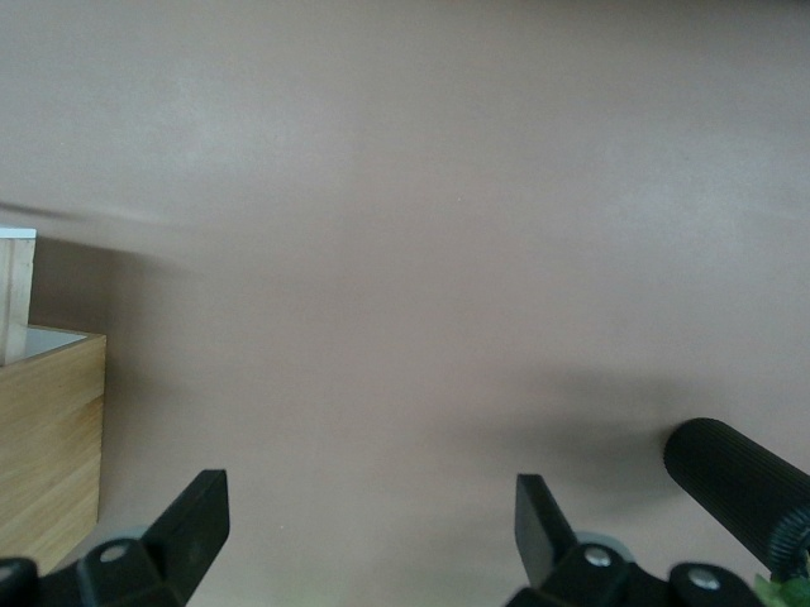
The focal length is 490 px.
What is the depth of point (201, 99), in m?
0.536
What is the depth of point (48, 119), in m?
0.543
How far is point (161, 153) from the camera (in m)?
0.547
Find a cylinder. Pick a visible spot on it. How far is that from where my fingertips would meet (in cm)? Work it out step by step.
Where the fingertips would meet: pixel (375, 483), depth ≈ 16.4 cm
Cylinder: pixel (754, 493), depth ≈ 46.0 cm
Forward = object depth - fingertip depth = 46.0 - 16.4 = 29.6 cm
Right of the fingertips ≈ 34.0 cm
Down from the fingertips ≈ 11.9 cm
Distance = sqrt(forward^2 + right^2 + down^2) = sqrt(29.6^2 + 34.0^2 + 11.9^2) = 46.6 cm
